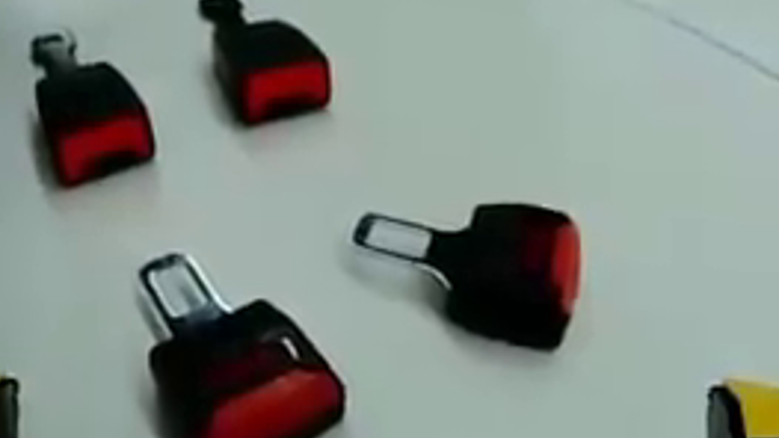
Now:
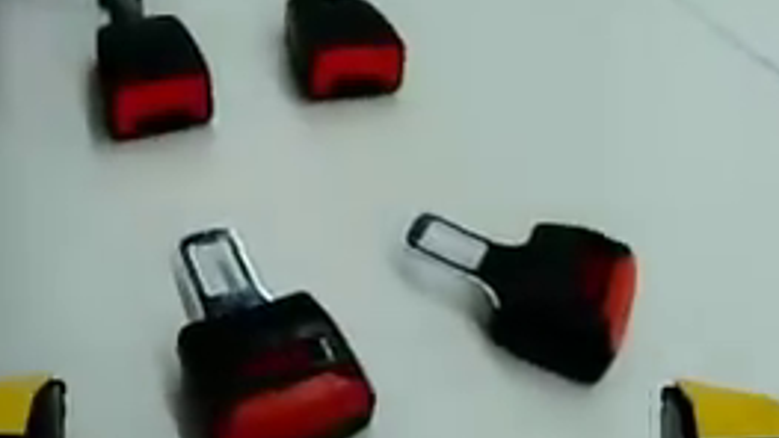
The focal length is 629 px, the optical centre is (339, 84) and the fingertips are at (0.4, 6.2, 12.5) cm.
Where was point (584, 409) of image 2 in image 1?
[549, 376]
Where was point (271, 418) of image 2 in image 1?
[247, 422]
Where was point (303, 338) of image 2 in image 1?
[266, 343]
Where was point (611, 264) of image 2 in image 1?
[553, 234]
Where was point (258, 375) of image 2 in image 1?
[229, 383]
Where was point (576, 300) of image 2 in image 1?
[523, 273]
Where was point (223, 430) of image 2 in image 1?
out of view
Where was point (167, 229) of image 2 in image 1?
[124, 261]
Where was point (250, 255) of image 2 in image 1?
[207, 275]
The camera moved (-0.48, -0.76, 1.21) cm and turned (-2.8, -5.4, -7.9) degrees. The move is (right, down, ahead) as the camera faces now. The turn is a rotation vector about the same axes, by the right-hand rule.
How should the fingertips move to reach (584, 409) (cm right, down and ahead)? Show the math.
Same point in image 1: (549, 376)
Lens distortion: too large to triangulate
Depth ~ 18.9 cm
Right of the camera ~ 8.7 cm
Down from the camera ~ 11.5 cm
From the fingertips = (right, down, depth) - fingertips = (8.7, 11.5, 18.9) - (0.4, 6.2, 12.5) = (8.3, 5.3, 6.4) cm
Between the fingers? no
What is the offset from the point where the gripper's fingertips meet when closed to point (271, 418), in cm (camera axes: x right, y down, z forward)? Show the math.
Same point in image 1: (247, 422)
Lens distortion: large, but it mostly cancels out here
Corrected for the turn = (247, 422) rotated by (2.8, 5.4, 7.9) degrees = (266, 368)
Shift in y = 368 - 418 = -50 px
Pixels from centre = 368 - 84 = 284 px
Depth = (focal length * move down - pixels from centre * move ahead) / shift = (629 * (-0.76) - 284 * 1.21) / (-50) = (-478.04 - 343.64) / (-50) = -821.68 / (-50) = 16.4 cm
Right of the camera ~ -2.0 cm
Down from the camera ~ 9.8 cm
From the fingertips = (right, down, depth) - fingertips = (-2.0, 9.8, 16.4) - (0.4, 6.2, 12.5) = (-2.4, 3.6, 3.9) cm
Between the fingers? no
